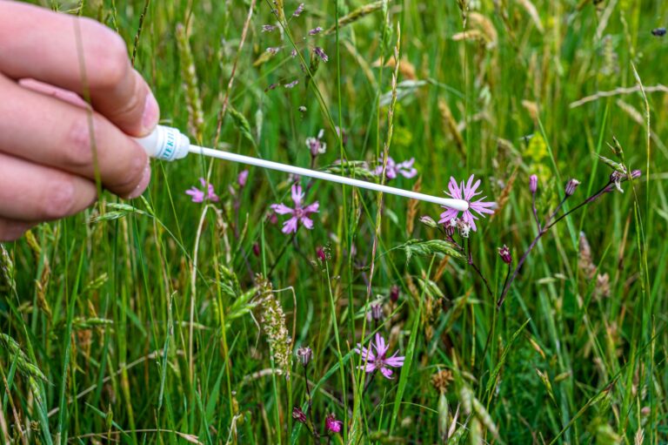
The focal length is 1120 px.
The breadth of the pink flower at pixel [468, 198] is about 2.7 cm.
